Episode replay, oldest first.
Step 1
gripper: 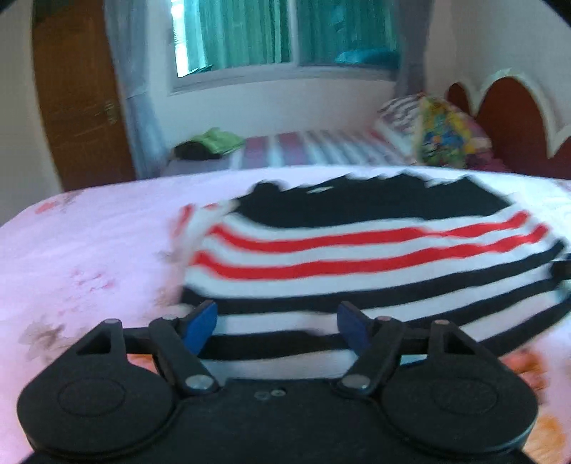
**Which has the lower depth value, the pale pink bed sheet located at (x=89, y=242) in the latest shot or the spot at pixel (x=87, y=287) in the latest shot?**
spot at pixel (x=87, y=287) in the latest shot

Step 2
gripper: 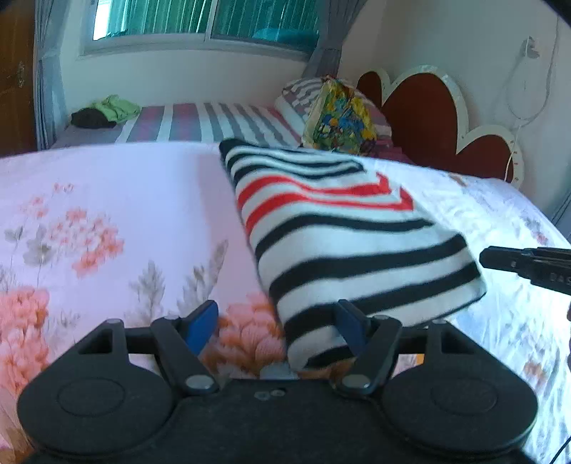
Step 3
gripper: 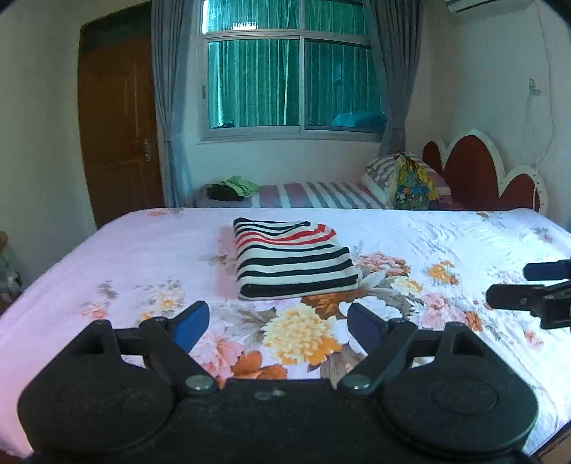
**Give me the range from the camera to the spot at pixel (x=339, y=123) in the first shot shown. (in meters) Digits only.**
1.64

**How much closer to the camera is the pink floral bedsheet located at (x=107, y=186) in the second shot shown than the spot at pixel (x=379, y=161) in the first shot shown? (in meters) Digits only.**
0.91

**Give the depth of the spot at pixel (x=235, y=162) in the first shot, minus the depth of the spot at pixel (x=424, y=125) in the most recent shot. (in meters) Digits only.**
-0.76

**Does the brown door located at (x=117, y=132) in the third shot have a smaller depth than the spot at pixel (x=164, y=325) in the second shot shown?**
No

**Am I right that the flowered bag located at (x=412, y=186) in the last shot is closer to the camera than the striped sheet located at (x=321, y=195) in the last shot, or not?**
Yes

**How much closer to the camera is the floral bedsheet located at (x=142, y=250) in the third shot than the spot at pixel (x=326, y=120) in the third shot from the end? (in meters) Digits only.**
1.04

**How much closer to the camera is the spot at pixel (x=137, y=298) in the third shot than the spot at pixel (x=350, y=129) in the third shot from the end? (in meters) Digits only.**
1.23

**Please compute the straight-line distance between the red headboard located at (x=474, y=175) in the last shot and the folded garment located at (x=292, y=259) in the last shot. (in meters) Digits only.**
1.71

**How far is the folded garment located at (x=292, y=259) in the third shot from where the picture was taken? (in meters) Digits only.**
0.47

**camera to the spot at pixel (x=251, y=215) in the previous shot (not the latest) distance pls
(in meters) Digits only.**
0.23

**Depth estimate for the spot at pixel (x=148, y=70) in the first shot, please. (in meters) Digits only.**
1.29

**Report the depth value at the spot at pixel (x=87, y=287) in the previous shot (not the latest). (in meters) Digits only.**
0.16

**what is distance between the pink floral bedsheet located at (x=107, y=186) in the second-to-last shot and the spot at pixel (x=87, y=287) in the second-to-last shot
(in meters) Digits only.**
0.15

